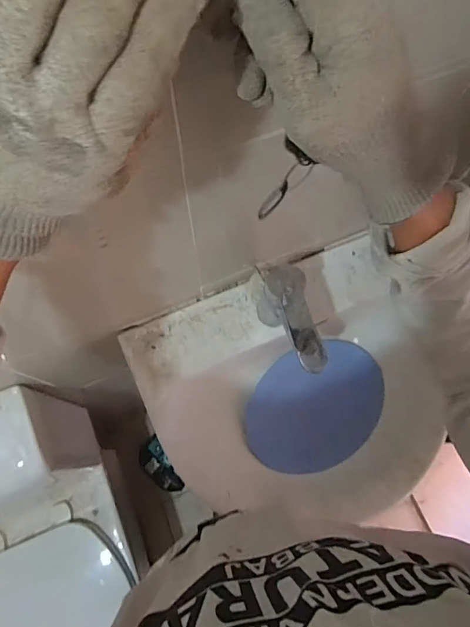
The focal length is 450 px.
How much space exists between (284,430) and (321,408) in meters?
0.07

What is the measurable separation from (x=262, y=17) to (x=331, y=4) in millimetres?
31

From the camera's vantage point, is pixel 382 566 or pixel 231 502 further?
pixel 231 502

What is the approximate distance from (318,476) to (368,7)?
62.8 centimetres

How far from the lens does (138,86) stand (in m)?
0.17

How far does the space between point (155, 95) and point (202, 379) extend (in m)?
0.54

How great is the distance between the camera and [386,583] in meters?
0.27

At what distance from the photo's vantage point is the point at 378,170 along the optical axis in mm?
253

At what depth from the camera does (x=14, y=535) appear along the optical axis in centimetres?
94.9

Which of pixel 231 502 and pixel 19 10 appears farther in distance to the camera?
pixel 231 502

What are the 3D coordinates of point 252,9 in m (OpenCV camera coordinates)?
(0.008, -0.140, 0.206)

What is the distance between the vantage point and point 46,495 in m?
0.98

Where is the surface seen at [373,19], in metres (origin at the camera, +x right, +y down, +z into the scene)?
(0.062, -0.131, 0.200)

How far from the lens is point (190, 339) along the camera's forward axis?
0.68 meters

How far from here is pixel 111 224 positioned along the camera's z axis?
26.22 inches

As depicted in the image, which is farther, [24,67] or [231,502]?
[231,502]

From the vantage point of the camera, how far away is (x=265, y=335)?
27.35 inches

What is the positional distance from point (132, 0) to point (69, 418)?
3.184 feet

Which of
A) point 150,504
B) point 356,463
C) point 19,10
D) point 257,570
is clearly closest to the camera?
point 19,10

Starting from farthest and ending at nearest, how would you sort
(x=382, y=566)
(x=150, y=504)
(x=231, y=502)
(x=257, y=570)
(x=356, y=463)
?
(x=150, y=504)
(x=356, y=463)
(x=231, y=502)
(x=257, y=570)
(x=382, y=566)

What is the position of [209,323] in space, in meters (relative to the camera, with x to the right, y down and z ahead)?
(-0.039, 0.015, 0.687)

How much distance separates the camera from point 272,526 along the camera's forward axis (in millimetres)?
474

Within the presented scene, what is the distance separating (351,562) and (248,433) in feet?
1.58
